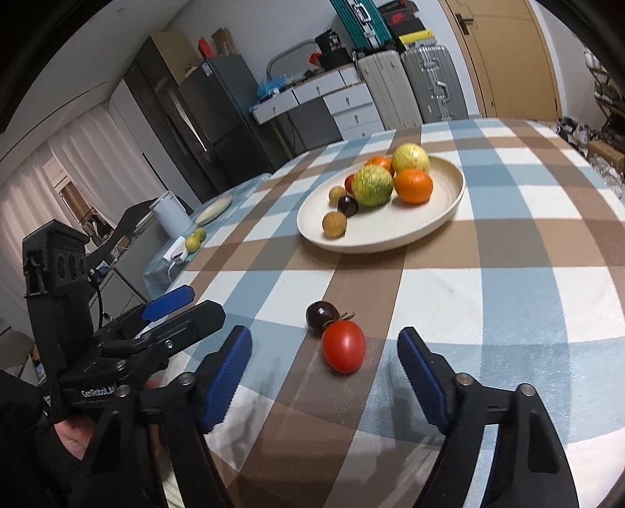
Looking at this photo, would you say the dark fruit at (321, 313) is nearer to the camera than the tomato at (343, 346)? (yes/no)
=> No.
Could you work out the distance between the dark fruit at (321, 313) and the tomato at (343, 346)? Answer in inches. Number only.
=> 1.5
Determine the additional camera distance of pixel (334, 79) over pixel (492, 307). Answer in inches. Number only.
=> 47.4
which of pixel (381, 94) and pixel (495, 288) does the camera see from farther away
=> pixel (381, 94)
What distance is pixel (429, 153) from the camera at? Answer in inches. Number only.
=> 13.2
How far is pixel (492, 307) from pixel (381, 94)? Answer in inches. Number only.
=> 69.3
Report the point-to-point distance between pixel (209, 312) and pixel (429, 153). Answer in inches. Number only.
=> 15.2
